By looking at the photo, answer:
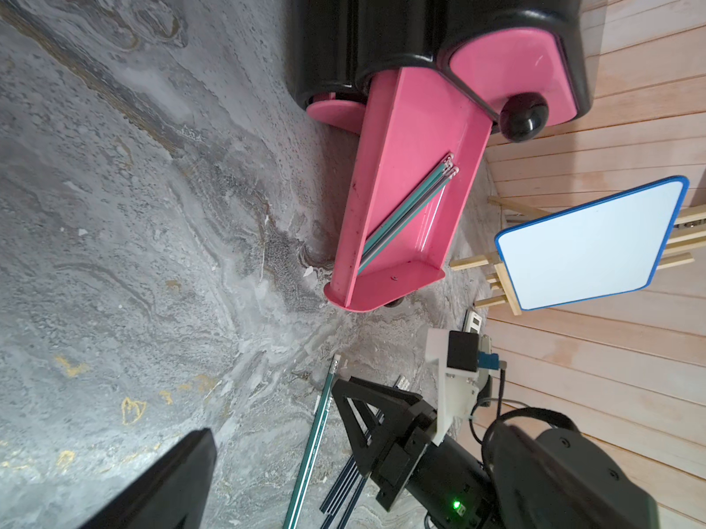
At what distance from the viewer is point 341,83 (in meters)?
0.203

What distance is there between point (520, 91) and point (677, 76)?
0.424 metres

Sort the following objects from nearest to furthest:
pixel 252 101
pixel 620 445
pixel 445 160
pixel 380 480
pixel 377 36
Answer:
1. pixel 377 36
2. pixel 252 101
3. pixel 380 480
4. pixel 445 160
5. pixel 620 445

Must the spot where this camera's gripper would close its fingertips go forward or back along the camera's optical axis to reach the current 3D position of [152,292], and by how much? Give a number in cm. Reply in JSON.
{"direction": "forward", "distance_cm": 8.5}

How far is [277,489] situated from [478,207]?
55.7 cm

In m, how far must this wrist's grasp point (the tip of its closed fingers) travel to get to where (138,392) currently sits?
0.157

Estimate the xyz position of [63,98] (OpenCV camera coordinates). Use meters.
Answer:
(-0.139, -0.075, 0.143)

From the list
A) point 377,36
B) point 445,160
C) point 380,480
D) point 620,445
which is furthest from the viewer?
point 620,445

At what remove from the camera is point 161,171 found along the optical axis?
0.178 metres

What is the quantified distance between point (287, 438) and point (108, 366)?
0.545 feet

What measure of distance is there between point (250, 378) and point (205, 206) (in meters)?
0.130

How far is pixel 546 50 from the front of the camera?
154 mm

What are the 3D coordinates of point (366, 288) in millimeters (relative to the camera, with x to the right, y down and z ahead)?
(12, 21, 269)

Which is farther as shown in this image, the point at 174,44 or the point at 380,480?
the point at 380,480

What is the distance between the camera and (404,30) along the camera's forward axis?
0.165 metres

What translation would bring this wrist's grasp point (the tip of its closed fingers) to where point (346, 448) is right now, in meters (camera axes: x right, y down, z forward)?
(-0.008, 0.153, 0.254)

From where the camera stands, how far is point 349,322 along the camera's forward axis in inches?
12.88

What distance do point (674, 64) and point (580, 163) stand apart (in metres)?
0.204

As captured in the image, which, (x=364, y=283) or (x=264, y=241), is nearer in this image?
(x=264, y=241)

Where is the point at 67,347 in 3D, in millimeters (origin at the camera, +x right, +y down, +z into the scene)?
(-149, 41, 152)

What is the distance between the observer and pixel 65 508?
15.7cm

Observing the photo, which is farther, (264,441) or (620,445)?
(620,445)

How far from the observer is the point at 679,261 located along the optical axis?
1.554 feet

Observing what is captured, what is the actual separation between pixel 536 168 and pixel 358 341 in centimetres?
56.2

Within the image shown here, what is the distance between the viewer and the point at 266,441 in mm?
258

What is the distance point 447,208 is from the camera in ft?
1.095

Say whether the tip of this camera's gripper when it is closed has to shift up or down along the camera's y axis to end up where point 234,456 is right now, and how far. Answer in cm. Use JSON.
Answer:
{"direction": "down", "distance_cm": 9.2}
